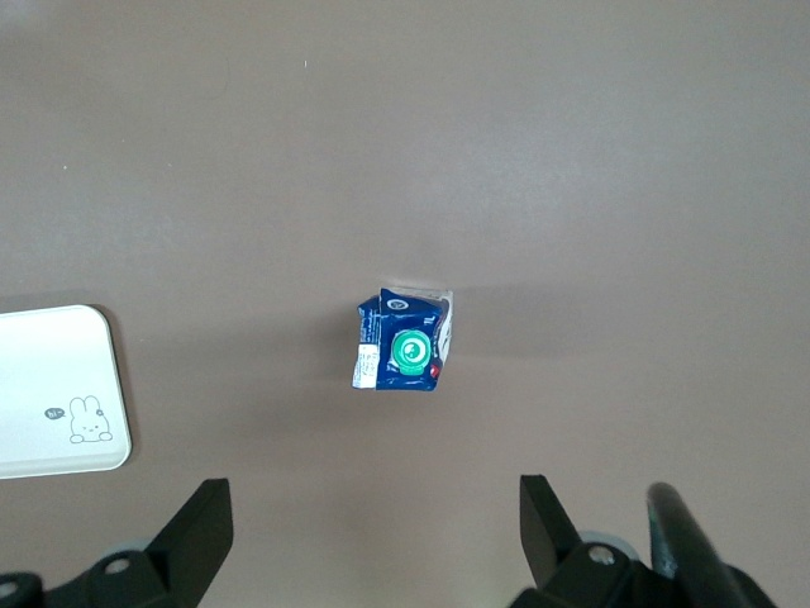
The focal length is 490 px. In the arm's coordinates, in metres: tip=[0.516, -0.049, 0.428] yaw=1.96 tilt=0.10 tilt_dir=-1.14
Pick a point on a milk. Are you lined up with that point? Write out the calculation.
Milk: at (405, 351)
Spot straight below the gripper: (421, 343)
Offset right in the image ≈ -0.013 m
Offset up in the image ≈ -0.005 m
Image right, in the arm's axes = (cos(yaw), sin(yaw)) = (cos(1.96), sin(1.96)) = (-0.379, 0.925)
Image up, in the arm's axes = (-sin(yaw), cos(yaw)) = (-0.925, -0.379)
Move = offset right × image right + offset up × image up = -0.013 × (-0.379, 0.925) + (-0.005) × (-0.925, -0.379) = (0.010, -0.010) m
Goal = tip + move = (0.516, -0.049) + (0.010, -0.010) = (0.526, -0.059) m
Length of the move = √(0.010² + (-0.010)²) = 0.014 m
Lined up (within 0.02 m)? 0.014 < 0.02, so yes
